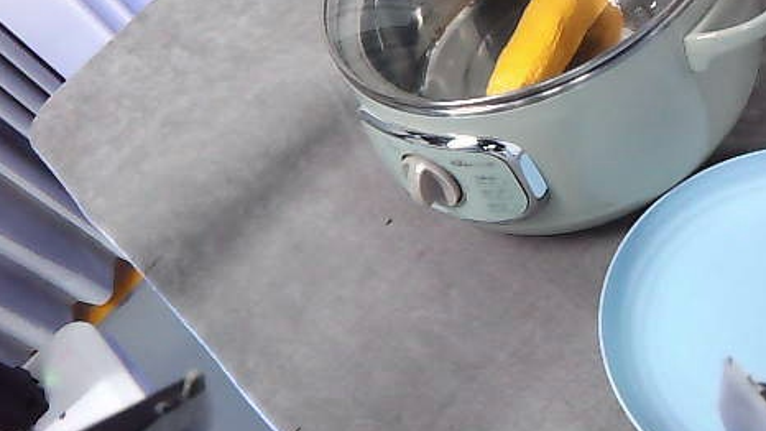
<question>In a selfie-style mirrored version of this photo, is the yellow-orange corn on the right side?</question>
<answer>no</answer>
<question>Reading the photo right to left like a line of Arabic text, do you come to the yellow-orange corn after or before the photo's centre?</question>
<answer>before</answer>
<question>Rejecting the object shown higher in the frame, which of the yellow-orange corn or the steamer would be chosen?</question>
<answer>the steamer</answer>
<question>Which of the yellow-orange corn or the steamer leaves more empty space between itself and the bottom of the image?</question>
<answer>the yellow-orange corn</answer>
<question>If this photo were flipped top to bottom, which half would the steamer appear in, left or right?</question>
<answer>right</answer>
